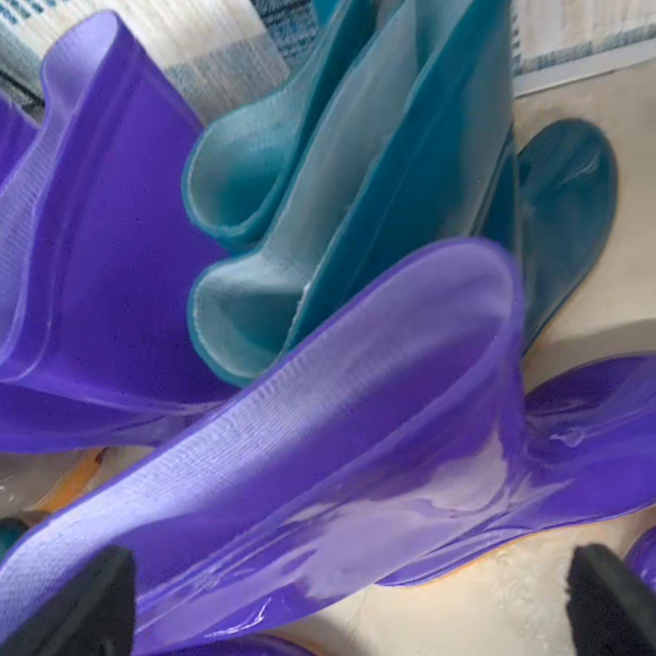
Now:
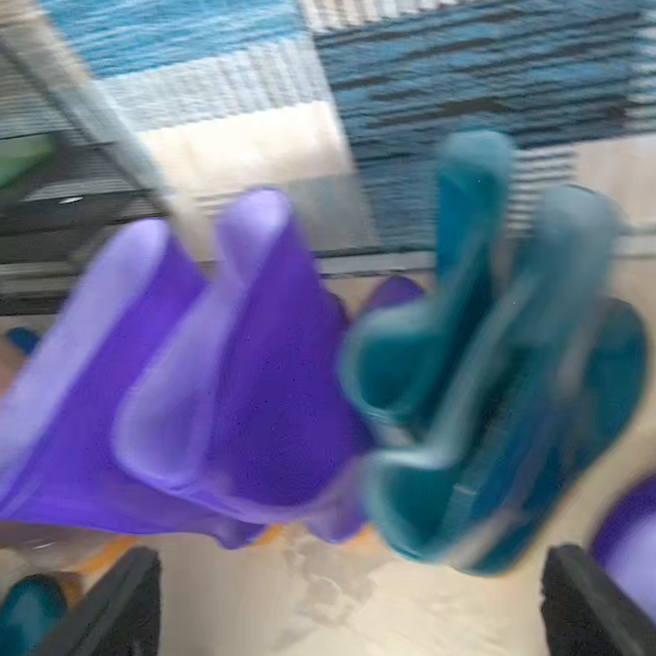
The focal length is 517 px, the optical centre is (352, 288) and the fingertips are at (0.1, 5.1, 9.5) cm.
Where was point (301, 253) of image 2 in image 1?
[157, 85]
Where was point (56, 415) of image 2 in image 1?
out of view
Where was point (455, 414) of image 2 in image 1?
[304, 196]
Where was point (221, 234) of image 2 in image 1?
[49, 72]
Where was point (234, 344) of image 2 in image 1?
[71, 197]
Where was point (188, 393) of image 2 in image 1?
[13, 264]
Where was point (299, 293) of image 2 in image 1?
[162, 133]
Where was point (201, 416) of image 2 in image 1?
[24, 286]
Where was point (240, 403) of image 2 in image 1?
[91, 270]
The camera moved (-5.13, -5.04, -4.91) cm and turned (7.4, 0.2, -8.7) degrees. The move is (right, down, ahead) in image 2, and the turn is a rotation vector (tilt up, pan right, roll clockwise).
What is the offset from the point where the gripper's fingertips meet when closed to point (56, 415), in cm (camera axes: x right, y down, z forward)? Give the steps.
In image 1: out of view, so can't triangulate
Estimated depth: about 26.6 cm
Right of the camera: about -15.2 cm
Down from the camera: about 6.1 cm
Offset = (right, down, depth) - fingertips = (-15.2, 6.1, 26.6) - (0.1, 5.1, 9.5) = (-15.3, 1.0, 17.1) cm
Between the fingers? no
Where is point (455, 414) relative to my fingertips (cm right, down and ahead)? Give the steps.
In image 1: (304, 196)
Lens distortion: small, but non-square pixels can throw off triangulation
Estimated depth: about 20.4 cm
Right of the camera: about 4.1 cm
Down from the camera: about 4.6 cm
Offset = (right, down, depth) - fingertips = (4.1, 4.6, 20.4) - (0.1, 5.1, 9.5) = (4.0, -0.5, 10.9) cm
Between the fingers? no
